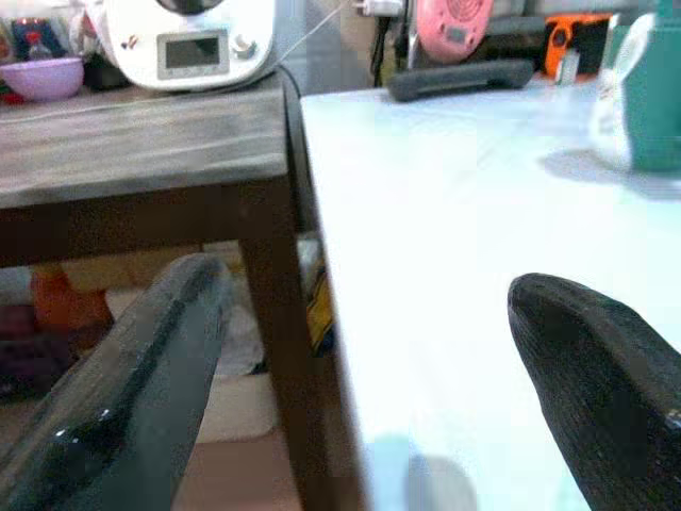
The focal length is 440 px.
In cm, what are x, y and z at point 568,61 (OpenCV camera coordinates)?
(30.9, -27.0, 59.5)

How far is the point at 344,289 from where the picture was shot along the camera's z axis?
0.219 m

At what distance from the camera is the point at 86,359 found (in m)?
0.064

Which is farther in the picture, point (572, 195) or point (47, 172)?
point (47, 172)

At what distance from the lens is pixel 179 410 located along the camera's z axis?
7.3 cm

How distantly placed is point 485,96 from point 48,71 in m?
0.767

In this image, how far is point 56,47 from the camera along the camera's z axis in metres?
0.884

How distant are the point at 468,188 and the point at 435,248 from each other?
93 millimetres

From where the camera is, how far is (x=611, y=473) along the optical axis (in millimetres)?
68

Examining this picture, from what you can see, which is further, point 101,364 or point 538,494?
point 538,494

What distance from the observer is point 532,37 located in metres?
0.675

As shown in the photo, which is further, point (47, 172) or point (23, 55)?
point (23, 55)

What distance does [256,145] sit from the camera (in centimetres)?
44.8

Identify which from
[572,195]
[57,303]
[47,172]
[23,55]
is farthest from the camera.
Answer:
[57,303]

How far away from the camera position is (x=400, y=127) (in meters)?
0.485

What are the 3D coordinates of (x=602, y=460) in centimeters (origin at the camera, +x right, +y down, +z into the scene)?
(4.2, 3.3, 7.0)

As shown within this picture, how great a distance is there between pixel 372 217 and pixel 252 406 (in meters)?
0.736

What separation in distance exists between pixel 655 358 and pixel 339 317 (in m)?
0.146

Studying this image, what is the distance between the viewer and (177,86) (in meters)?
0.711

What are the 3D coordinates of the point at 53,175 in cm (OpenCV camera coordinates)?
(-28.6, -7.9, 41.7)

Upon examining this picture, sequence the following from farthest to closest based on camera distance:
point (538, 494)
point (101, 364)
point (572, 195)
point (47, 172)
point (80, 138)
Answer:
point (80, 138), point (47, 172), point (572, 195), point (538, 494), point (101, 364)

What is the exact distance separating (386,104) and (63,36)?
0.748 meters

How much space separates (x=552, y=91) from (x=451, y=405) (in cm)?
55.9
